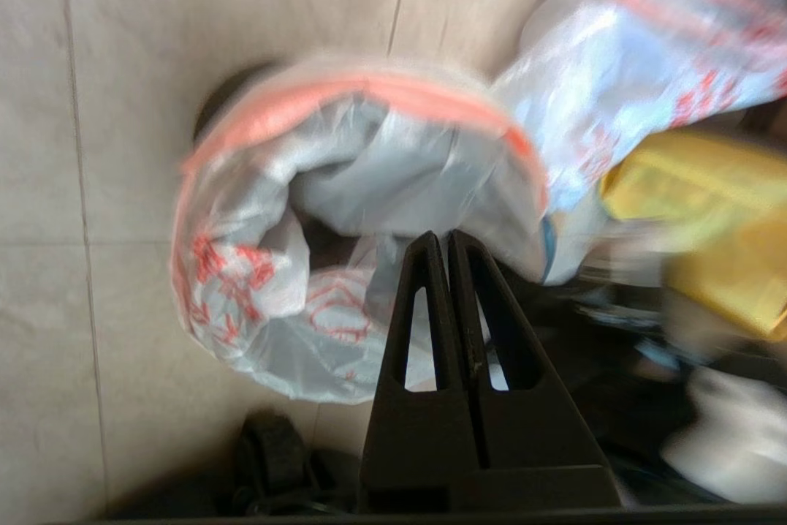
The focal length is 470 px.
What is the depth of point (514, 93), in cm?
55.6
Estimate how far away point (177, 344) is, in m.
0.60
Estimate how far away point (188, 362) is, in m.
0.62
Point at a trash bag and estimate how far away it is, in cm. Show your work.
Location: (373, 147)
Endpoints: (185, 329), (498, 107)
Size in the image = √((498 − 185)² + (329 − 107)²) = 384 px
Actual size ≈ 24.3 cm
Depth = focal length × actual size ÷ size in the image = 470 × 24.3 ÷ 384 = 29.7 cm
